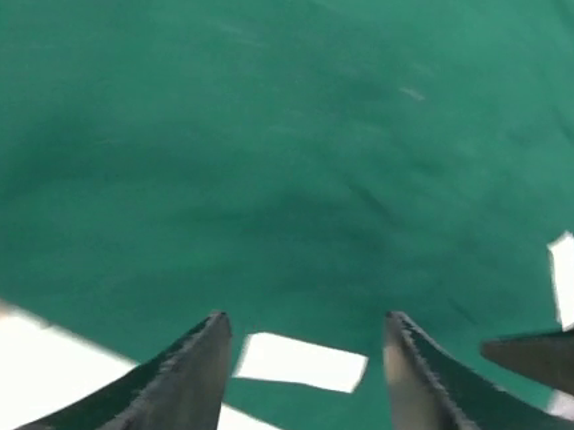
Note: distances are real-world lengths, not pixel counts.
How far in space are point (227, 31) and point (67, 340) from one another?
143mm

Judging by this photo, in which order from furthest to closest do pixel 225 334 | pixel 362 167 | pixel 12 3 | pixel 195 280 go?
pixel 362 167, pixel 195 280, pixel 12 3, pixel 225 334

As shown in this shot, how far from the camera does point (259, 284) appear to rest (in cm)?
25.1

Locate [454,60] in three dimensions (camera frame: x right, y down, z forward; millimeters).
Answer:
(90, -83, 274)

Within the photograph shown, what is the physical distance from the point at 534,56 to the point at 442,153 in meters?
0.09

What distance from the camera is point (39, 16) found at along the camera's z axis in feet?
0.62

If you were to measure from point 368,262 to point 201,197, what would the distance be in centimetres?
9.9

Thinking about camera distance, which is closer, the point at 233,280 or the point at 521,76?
the point at 233,280

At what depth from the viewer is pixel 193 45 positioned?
215 millimetres

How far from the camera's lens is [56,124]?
20.0 cm

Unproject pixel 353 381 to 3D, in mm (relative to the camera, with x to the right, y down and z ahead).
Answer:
(38, 95, 291)

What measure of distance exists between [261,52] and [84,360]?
0.15 meters

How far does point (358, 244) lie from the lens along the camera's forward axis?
0.27 meters

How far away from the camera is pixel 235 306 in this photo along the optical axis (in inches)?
9.78

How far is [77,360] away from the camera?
0.22 m

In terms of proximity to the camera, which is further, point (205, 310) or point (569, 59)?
point (569, 59)

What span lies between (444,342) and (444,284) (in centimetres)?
4.1

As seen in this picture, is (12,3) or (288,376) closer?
(12,3)

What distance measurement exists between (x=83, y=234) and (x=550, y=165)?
0.924ft

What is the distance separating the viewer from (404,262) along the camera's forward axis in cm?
28.9

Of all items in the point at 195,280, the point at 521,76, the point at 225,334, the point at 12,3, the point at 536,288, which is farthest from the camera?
the point at 536,288

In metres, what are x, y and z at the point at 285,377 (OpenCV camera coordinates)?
(0.000, 0.085, 0.270)

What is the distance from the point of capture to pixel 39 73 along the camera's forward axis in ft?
0.64
